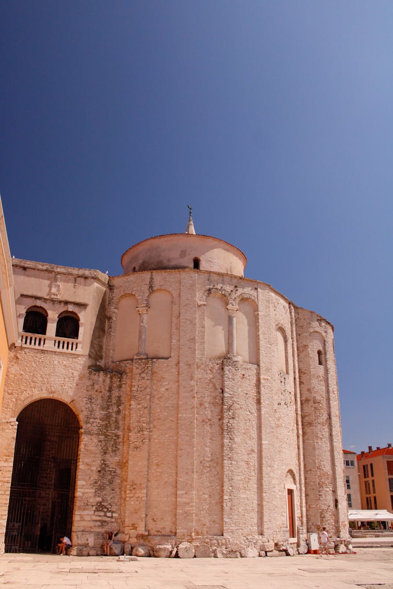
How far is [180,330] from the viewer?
20594mm

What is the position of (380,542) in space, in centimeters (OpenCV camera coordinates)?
(1012, 1365, 2967)

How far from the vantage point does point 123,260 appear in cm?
2520

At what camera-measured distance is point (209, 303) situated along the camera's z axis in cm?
2134

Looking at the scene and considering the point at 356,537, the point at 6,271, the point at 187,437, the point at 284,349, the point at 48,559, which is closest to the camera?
the point at 6,271

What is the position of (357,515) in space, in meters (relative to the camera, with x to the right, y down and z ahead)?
(9.67, 13.35, 32.53)

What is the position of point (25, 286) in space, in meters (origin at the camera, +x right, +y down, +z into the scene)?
(-6.29, -0.29, 19.91)

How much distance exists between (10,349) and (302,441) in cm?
1310

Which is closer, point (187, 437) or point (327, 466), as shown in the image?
point (187, 437)

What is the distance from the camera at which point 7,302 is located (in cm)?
1495

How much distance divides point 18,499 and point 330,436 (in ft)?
44.6

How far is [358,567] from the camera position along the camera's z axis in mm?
16641

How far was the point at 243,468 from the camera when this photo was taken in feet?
63.6

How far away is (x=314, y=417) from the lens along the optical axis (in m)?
24.3

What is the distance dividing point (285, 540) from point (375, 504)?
42.3 m

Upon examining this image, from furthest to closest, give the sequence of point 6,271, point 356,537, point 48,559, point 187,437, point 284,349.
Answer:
point 356,537 > point 284,349 > point 187,437 > point 48,559 > point 6,271

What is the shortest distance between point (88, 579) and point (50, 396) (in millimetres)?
7659

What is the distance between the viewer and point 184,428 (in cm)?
1923

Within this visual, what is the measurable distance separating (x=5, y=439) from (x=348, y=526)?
15.6 m

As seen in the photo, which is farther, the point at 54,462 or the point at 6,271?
the point at 54,462

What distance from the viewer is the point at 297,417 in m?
23.5

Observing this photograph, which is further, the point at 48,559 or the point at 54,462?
the point at 54,462

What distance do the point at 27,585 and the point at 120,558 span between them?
20.0ft
